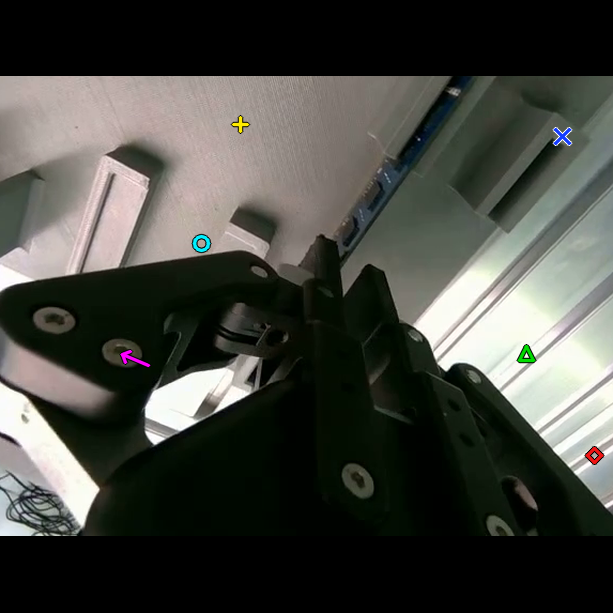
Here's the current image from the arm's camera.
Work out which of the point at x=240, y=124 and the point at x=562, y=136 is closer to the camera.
point at x=562, y=136
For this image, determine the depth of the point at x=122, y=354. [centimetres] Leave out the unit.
7
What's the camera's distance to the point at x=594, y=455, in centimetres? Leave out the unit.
23
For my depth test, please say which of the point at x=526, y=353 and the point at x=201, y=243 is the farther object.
point at x=526, y=353
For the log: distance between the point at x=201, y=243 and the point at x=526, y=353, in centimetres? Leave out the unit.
16
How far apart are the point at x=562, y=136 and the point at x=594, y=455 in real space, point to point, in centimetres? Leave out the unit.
19
